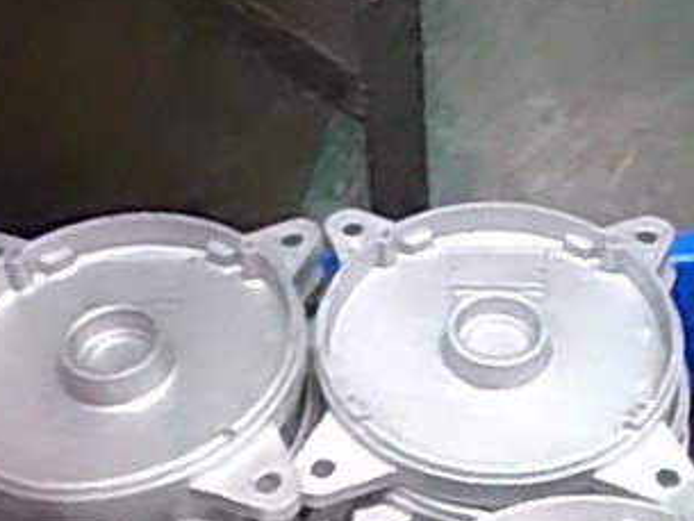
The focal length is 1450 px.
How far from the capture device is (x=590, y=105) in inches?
47.02

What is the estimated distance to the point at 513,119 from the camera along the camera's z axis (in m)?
1.193

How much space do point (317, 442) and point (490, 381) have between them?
0.234ft

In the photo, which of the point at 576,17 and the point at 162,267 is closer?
the point at 162,267

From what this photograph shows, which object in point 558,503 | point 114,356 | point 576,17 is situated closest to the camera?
point 558,503

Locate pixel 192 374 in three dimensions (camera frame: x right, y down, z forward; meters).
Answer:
(-0.059, 0.043, 0.560)

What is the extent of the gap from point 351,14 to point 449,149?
1.300ft

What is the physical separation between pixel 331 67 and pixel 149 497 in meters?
0.404

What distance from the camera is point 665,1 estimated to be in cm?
144.1

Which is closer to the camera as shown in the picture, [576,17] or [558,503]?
[558,503]

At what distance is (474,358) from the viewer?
1.856 feet

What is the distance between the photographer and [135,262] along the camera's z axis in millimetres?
605

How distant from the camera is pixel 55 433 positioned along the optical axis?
532 millimetres

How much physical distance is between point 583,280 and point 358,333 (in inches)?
3.86

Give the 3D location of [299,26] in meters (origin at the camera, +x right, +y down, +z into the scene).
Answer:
(-0.027, -0.135, 0.832)

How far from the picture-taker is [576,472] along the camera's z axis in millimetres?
515

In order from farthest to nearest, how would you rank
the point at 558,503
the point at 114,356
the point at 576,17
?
the point at 576,17 → the point at 114,356 → the point at 558,503

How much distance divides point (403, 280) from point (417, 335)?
0.031 m

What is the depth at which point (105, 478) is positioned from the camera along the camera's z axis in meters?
0.510

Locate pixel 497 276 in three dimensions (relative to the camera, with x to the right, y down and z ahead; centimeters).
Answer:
(6.3, 0.7, 60.5)

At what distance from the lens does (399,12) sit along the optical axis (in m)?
0.823

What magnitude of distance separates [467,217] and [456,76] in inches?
24.71

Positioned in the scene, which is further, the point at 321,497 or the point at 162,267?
the point at 162,267
